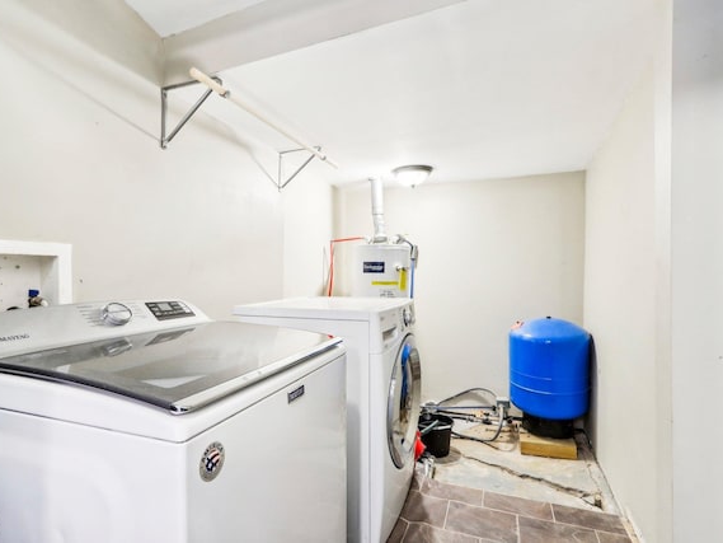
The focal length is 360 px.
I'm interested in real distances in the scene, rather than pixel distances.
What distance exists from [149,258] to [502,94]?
1769 mm

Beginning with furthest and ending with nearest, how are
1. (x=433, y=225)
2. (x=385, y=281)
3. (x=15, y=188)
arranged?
(x=433, y=225), (x=385, y=281), (x=15, y=188)

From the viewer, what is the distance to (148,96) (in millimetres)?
1413

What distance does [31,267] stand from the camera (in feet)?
3.45

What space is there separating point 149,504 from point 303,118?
1886 mm

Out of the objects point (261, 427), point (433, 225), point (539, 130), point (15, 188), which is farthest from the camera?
point (433, 225)

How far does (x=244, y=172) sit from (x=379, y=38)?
41.2 inches

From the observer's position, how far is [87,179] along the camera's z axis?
3.89 feet

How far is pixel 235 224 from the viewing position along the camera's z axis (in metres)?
1.94

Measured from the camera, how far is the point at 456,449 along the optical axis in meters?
2.58

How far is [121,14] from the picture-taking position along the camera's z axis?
128cm

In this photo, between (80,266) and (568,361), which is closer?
(80,266)

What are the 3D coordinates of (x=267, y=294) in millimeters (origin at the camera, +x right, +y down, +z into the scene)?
(-600, 145, 2252)

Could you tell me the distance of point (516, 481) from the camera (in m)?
2.19

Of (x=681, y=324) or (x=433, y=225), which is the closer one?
(x=681, y=324)

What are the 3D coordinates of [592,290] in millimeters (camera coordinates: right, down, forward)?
(1657, 137, 2639)

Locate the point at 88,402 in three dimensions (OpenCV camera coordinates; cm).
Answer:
(-46, 22, 58)

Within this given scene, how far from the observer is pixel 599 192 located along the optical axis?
2460 millimetres

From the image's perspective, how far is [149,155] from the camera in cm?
141

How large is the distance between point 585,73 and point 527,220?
64.9 inches

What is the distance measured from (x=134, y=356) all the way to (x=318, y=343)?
1.57ft

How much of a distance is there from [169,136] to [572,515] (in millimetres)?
2630

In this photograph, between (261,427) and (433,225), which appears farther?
(433,225)
